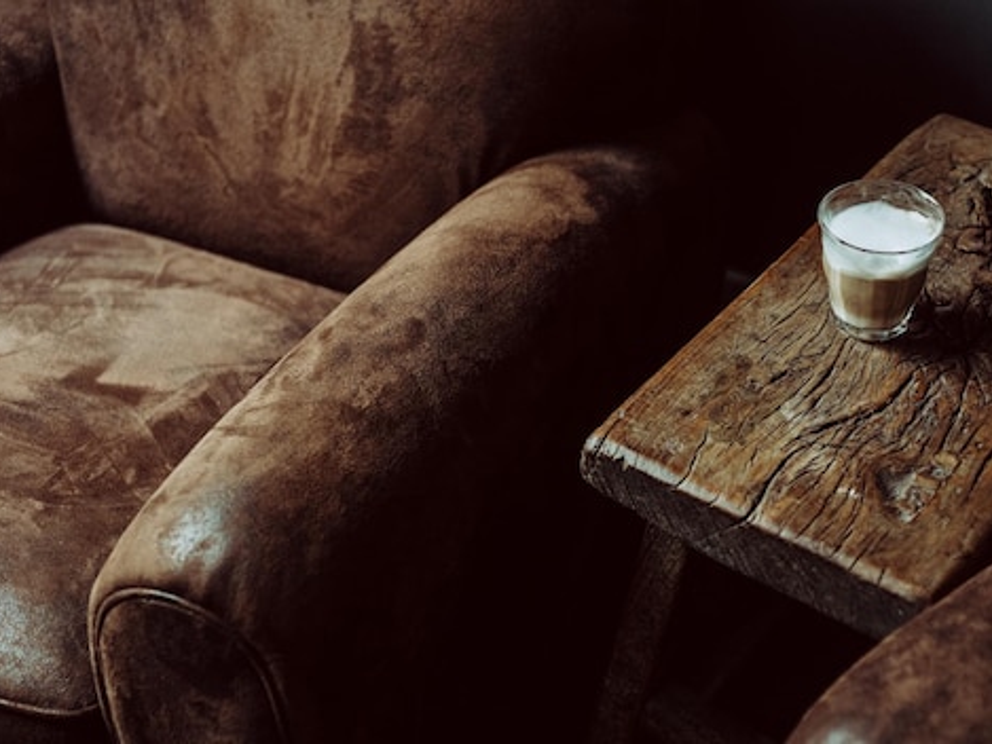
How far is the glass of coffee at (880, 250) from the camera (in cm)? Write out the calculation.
Opposite edges: (880, 178), (880, 342)
True size ≈ 13.9 cm
Size in the image = 342 − 178 = 164 px
Focal length ≈ 1390 px
Depth = focal length × true size / size in the image = 1390 × 13.9 / 164 = 117.8 cm
